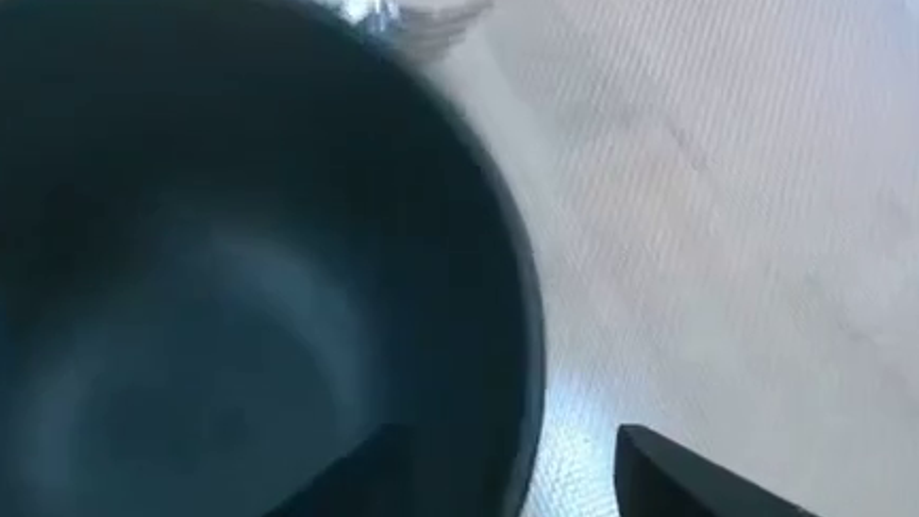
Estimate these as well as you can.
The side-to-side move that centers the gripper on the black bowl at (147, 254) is 8 centimeters to the left.
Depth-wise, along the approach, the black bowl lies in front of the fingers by 5 centimeters.
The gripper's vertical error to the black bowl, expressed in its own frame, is 2 centimeters up.
